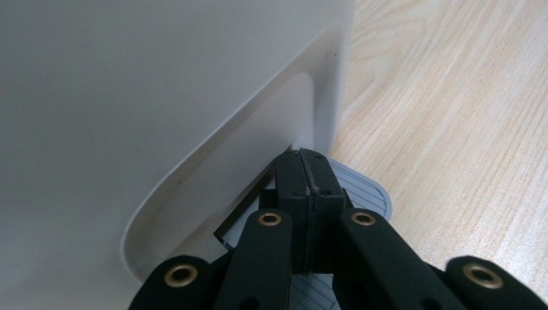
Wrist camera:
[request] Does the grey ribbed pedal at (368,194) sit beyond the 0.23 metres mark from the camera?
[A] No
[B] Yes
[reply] [A]
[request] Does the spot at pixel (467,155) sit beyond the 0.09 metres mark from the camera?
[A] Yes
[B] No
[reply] [A]
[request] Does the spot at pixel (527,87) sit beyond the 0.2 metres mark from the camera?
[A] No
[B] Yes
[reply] [A]
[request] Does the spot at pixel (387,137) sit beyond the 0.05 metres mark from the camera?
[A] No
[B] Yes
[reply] [B]
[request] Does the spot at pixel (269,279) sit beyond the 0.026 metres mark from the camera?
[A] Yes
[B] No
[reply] [A]
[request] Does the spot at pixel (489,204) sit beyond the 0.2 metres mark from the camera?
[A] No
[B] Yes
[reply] [A]
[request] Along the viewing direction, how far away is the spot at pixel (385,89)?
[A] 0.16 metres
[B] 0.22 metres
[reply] [A]
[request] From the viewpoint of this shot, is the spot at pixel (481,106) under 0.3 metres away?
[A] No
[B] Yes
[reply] [B]
